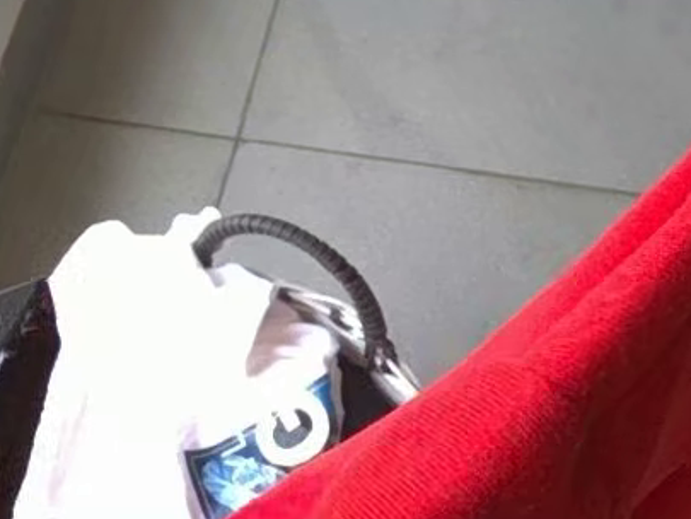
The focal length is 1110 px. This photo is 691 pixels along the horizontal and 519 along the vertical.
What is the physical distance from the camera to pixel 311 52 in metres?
1.253

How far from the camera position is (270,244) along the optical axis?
28.52 inches

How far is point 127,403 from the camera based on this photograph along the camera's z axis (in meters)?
0.700

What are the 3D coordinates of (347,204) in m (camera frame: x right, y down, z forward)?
(0.002, -0.055, 1.165)

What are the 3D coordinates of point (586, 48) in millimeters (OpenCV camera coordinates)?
(261, -226, 1228)

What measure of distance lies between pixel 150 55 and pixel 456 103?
346 mm

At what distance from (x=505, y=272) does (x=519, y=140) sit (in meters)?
0.153

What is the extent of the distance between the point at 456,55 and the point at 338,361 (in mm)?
603

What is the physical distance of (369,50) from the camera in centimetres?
124.7

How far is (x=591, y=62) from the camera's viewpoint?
47.97 inches

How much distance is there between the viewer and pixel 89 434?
70.0 cm

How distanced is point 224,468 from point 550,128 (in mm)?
638

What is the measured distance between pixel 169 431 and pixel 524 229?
551mm

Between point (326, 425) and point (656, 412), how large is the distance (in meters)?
0.572

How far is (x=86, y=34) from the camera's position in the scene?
4.219ft

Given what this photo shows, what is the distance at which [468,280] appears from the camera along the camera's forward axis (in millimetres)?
1115

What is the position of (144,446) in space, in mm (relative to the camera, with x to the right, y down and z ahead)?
(-126, 118, 687)

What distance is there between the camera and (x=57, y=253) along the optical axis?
1.164 m
